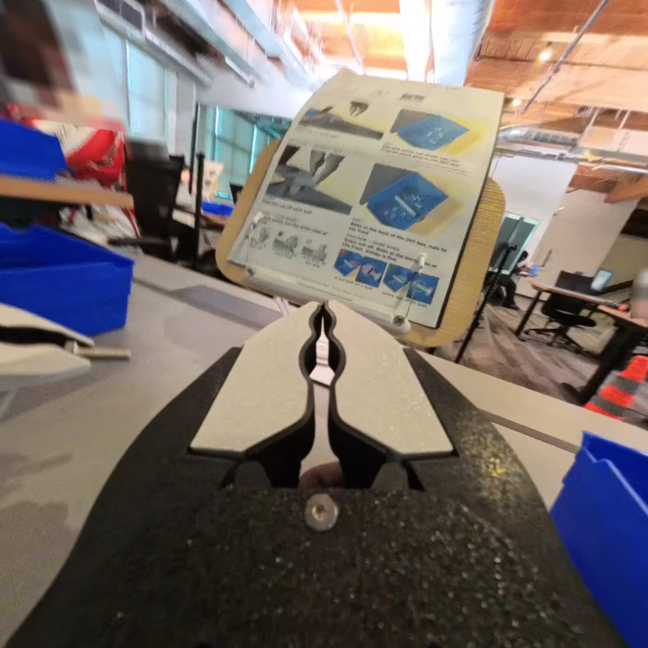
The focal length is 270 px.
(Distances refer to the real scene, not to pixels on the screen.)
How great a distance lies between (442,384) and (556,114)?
6.301 meters

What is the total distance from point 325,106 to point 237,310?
38.5 centimetres

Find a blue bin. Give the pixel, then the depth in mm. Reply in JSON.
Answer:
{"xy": [66, 277], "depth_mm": 303}

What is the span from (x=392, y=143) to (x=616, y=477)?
0.416 metres

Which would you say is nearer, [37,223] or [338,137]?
[338,137]

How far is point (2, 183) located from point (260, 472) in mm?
800

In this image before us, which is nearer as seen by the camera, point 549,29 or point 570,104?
point 549,29

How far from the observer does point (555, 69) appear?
2.873 m

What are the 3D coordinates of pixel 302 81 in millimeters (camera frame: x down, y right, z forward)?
(-3895, -338, 4361)

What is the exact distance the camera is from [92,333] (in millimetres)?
363

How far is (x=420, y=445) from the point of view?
0.213 feet

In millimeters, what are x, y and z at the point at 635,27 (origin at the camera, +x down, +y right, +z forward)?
(-2737, 2874, 2507)

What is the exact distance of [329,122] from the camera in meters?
0.401

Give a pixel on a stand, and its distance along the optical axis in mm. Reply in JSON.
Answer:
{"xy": [365, 210], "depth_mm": 355}

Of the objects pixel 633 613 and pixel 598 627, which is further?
pixel 633 613

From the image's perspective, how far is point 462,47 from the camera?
2.479 meters

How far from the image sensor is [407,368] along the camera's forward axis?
87 millimetres

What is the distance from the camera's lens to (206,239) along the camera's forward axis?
3.500 meters

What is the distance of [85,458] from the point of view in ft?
0.712
